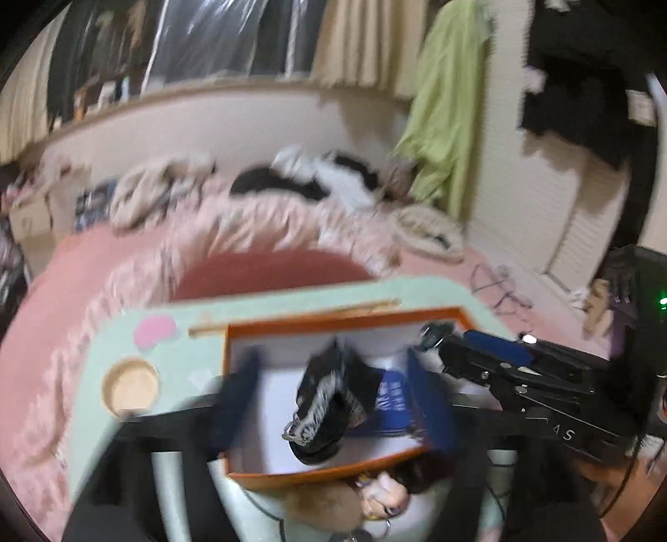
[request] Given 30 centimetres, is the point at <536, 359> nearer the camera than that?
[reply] Yep
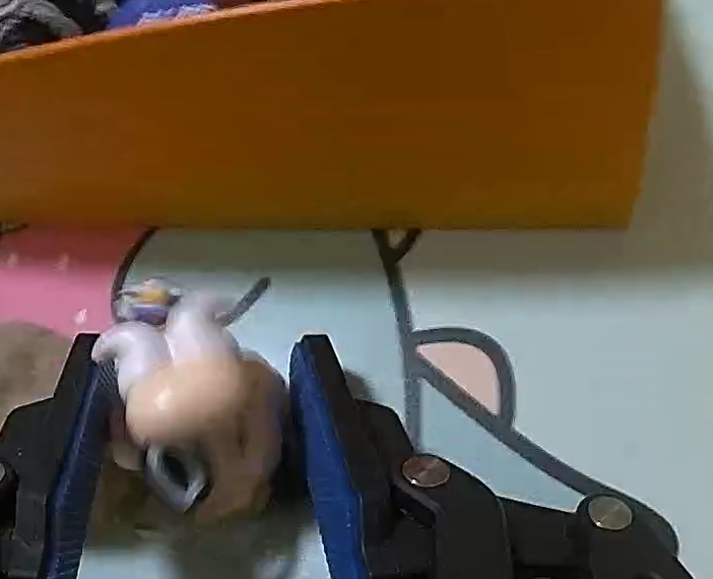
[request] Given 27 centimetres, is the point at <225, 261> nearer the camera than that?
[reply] Yep
